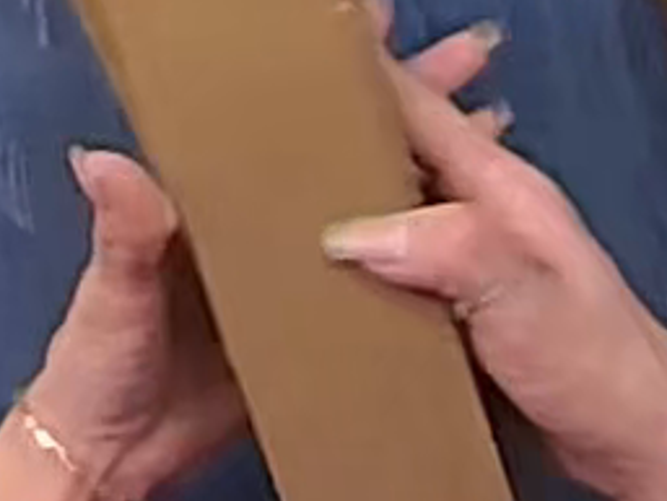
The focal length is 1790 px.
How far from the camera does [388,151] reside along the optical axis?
46.2cm

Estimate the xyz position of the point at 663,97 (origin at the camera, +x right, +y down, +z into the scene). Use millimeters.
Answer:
(118, -56, 674)

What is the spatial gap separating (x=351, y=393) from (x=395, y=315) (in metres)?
0.023

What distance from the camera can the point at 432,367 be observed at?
461 mm

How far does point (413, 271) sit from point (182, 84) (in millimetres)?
75

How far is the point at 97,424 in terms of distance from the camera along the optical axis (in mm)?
499

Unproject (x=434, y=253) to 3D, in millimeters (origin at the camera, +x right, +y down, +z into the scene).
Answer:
(25, 1, 451)

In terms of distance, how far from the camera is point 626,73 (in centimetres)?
66.9

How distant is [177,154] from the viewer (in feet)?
1.496

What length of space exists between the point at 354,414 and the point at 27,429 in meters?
0.101

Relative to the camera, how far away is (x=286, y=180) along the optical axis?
0.456 m

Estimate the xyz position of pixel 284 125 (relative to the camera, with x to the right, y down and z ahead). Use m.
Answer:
(-0.012, -0.031, 0.455)

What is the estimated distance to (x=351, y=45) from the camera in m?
0.460

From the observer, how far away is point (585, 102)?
65.8cm

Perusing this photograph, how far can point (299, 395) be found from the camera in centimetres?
46.2
